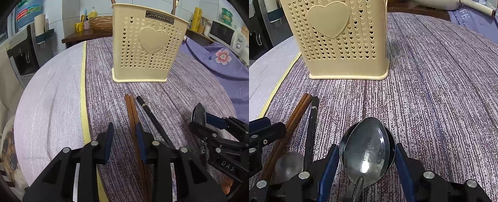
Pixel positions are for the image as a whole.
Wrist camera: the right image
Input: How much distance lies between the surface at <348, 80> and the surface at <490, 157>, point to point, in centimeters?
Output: approximately 21.8 cm
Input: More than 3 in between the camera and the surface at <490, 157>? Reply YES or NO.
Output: YES
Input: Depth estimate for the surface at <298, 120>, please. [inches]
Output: approximately 6.9 in
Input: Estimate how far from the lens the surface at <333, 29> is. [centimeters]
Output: approximately 17.0 cm
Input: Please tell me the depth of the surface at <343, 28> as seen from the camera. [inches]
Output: approximately 6.7 in
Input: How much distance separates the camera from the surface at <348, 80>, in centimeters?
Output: approximately 22.6 cm
